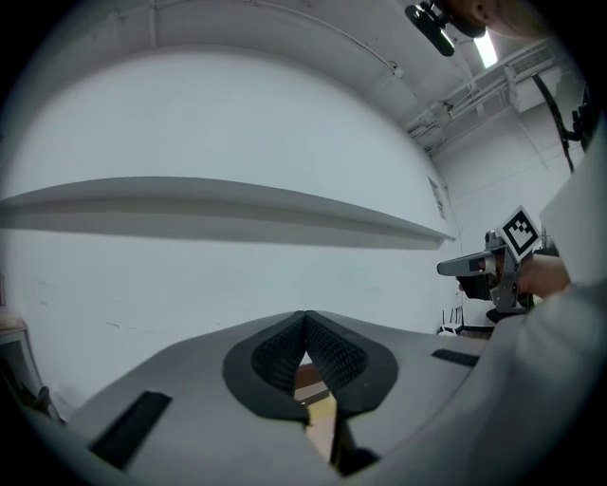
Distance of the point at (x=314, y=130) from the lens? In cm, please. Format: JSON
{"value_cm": 59.1}
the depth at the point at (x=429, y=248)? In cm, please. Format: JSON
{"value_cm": 117.9}
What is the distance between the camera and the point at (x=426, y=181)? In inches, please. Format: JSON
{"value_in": 47.3}
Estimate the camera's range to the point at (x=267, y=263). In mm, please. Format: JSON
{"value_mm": 548}
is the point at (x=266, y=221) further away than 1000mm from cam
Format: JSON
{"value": false}
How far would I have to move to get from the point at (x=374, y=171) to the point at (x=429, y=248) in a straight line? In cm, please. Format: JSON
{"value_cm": 109.0}
